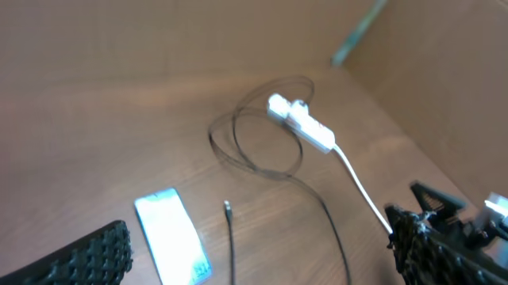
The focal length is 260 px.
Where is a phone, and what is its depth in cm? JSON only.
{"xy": [180, 260], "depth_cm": 41.0}
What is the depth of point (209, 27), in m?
0.598
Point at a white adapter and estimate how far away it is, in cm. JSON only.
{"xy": [290, 113], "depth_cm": 67.0}
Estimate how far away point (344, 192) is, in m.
0.641
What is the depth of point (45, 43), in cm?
44.3
